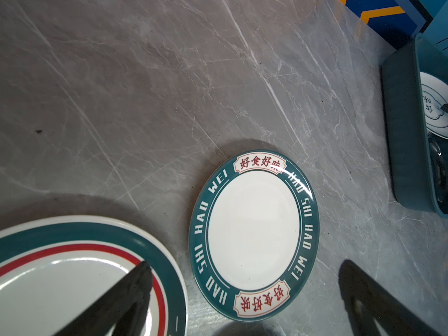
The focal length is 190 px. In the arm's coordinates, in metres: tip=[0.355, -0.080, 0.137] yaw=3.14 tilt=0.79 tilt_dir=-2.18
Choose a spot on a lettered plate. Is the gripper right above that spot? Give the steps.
Lettered plate: at (255, 232)
Where the gripper would land: (194, 234)
Gap right in the picture ≈ 0.080 m
Gap up in the picture ≈ -0.008 m
Picture right, in the arm's axes = (cos(yaw), sin(yaw)) = (cos(3.14), sin(3.14)) = (-1.000, 0.002)
Picture up, in the arm's axes = (-sin(yaw), cos(yaw)) = (-0.002, -1.000)
Move = gap right · picture right + gap up · picture up = 0.080 · (-1.000, 0.002) + (-0.008) · (-0.002, -1.000) = (-0.080, 0.008) m
Target = tip + move = (0.355, -0.080) + (-0.080, 0.008) = (0.275, -0.072) m
Length of the move = √((-0.080)² + 0.008²) = 0.080 m
Lined up (within 0.02 m)? 0.080 ≥ 0.02, so no
